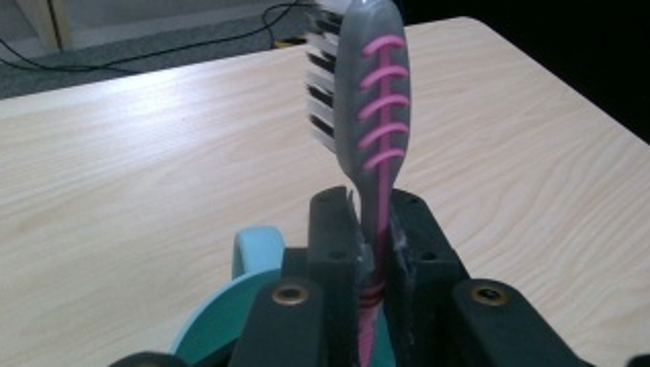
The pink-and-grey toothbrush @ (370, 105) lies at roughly 0.084 metres from the camera.
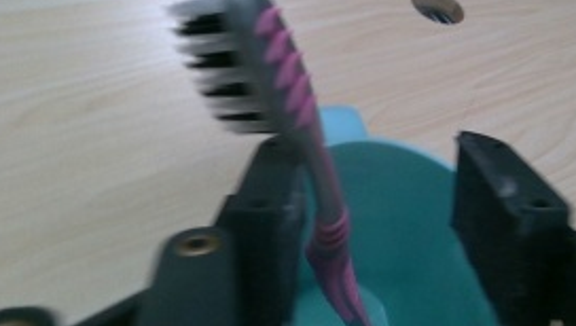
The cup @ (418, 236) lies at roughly 0.176 metres from the camera.
